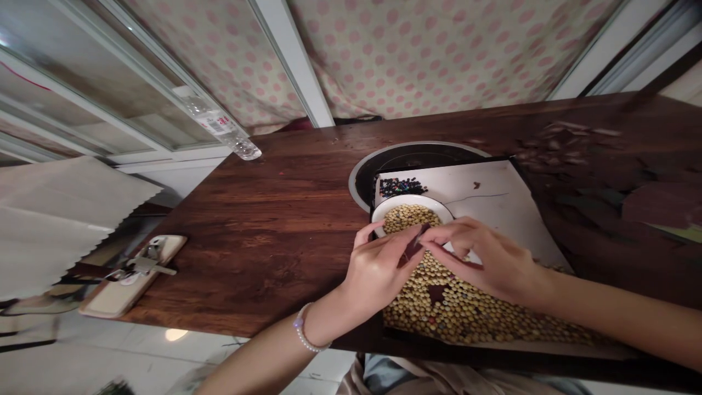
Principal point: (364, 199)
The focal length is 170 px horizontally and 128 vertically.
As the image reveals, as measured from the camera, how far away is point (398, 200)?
0.28 m

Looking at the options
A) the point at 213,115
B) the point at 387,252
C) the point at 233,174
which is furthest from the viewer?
the point at 233,174

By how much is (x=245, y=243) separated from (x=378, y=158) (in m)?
0.37

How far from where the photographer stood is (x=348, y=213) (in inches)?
12.87

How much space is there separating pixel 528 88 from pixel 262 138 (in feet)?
2.97

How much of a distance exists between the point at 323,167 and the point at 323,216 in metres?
0.18

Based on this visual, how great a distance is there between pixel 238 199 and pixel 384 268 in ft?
1.34

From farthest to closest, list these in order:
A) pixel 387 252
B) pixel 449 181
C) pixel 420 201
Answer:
1. pixel 449 181
2. pixel 420 201
3. pixel 387 252

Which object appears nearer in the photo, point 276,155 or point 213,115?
point 213,115

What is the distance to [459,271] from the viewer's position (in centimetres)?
16.7

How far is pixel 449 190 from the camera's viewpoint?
0.32 m

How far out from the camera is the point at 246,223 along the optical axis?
35.1cm

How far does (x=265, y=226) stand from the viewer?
33.8 cm

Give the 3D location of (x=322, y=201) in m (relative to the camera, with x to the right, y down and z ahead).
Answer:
(-0.086, 0.005, 0.357)

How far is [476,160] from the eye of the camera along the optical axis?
0.36 meters

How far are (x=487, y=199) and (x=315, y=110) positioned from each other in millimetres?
581

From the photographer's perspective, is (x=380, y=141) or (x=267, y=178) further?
(x=380, y=141)

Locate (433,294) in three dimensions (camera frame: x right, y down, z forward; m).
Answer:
(0.084, 0.152, 0.208)

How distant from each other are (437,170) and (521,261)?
10.49 inches

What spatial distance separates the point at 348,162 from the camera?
43.0 cm

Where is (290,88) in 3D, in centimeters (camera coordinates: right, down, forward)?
(-21.9, -44.2, 51.7)

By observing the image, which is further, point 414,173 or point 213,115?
point 213,115

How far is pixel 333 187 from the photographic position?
38.0 cm
